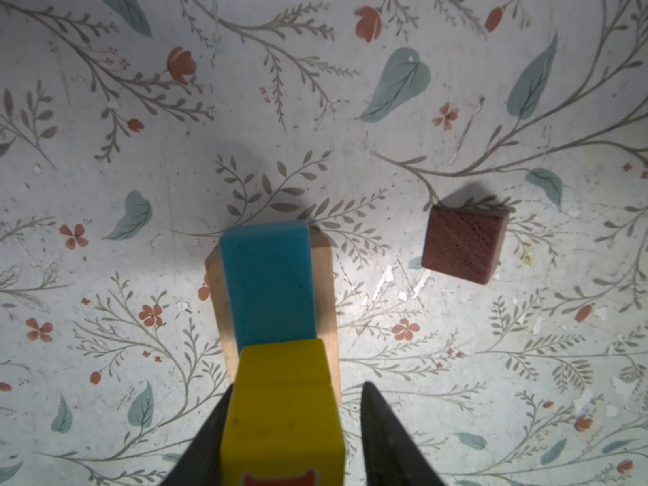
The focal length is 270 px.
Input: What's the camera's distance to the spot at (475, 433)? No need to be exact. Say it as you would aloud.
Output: One hundred eighty-five millimetres
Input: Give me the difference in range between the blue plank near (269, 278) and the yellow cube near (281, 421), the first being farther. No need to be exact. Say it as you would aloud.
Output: Twenty-three millimetres
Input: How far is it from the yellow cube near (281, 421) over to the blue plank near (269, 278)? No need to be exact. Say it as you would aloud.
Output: Thirty-nine millimetres
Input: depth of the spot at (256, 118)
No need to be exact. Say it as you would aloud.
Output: One hundred sixteen millimetres
